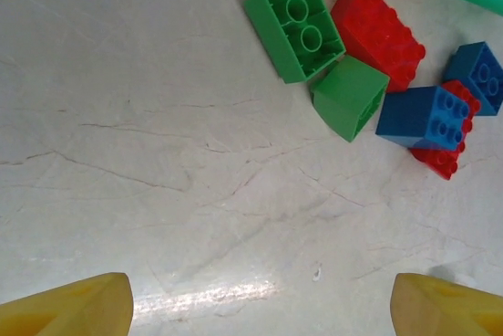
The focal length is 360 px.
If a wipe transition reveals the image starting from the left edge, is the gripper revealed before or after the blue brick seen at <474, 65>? Before.
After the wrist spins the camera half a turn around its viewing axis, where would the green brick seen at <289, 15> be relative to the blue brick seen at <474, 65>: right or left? Right.
